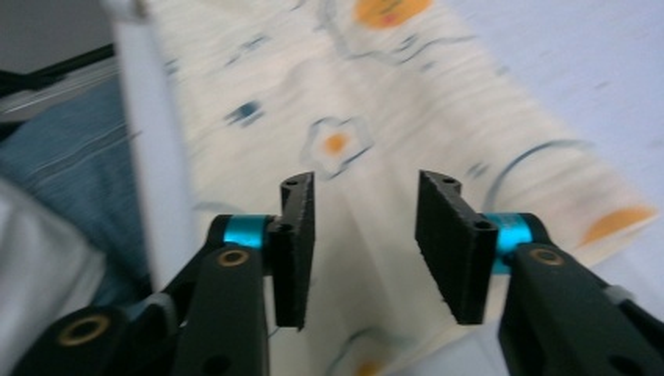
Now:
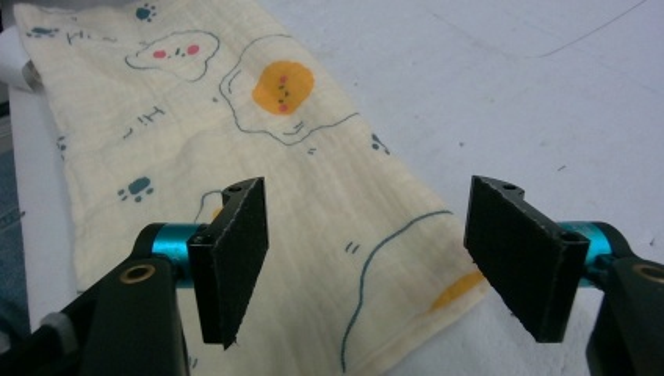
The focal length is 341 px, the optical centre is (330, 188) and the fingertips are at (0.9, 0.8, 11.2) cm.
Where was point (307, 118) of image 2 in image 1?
[422, 33]
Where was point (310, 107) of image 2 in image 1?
[427, 18]
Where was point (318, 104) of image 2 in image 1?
[436, 15]
